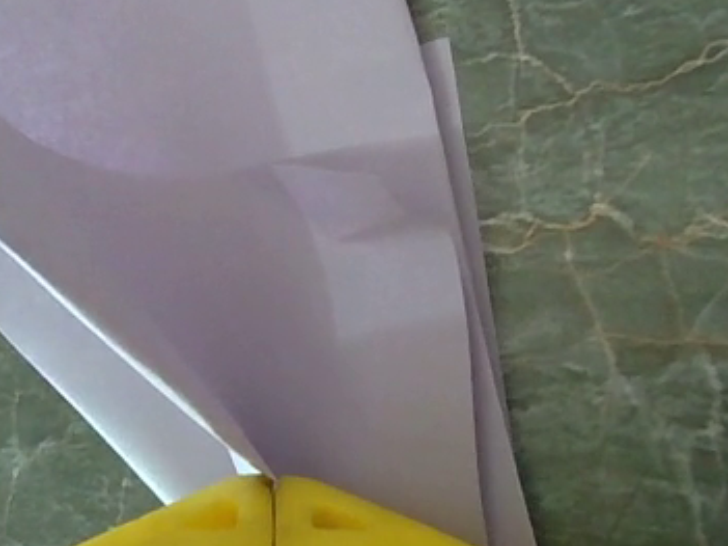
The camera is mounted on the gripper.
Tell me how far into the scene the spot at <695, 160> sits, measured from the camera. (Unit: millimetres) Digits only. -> 86
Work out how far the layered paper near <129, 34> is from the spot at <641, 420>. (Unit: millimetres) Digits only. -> 87
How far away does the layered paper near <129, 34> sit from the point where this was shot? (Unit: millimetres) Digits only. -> 117
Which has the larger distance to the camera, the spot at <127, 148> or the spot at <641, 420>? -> spot at <127, 148>
